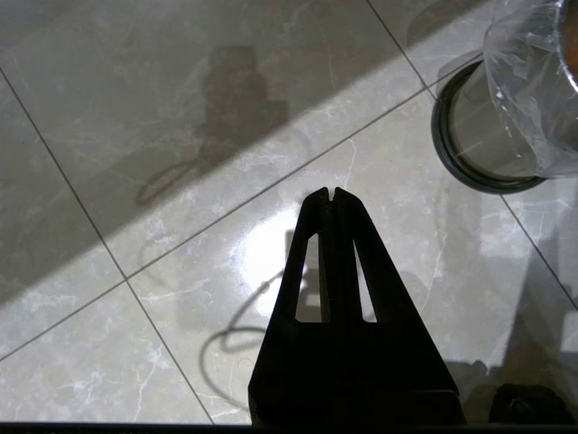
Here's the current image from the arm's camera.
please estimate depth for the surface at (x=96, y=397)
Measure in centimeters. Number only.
64.2
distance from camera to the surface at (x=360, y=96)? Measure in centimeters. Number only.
68.3
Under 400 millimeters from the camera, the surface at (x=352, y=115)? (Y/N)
N.
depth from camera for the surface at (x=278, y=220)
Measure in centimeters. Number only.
66.7
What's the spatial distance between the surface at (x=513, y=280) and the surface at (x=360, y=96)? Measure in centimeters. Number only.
40.8
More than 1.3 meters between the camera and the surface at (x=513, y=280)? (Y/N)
N.
